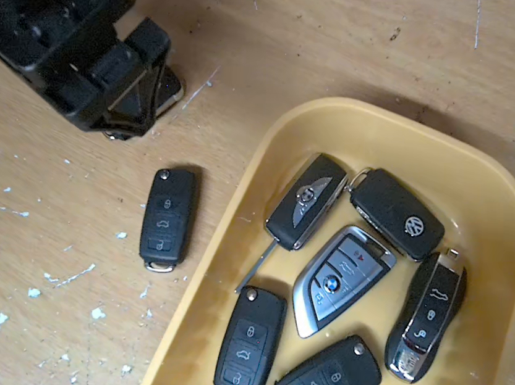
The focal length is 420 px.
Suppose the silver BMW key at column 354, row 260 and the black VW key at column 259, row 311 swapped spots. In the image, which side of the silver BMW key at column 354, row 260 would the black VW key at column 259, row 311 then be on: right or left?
right
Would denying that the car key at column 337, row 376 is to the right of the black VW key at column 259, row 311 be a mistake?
yes
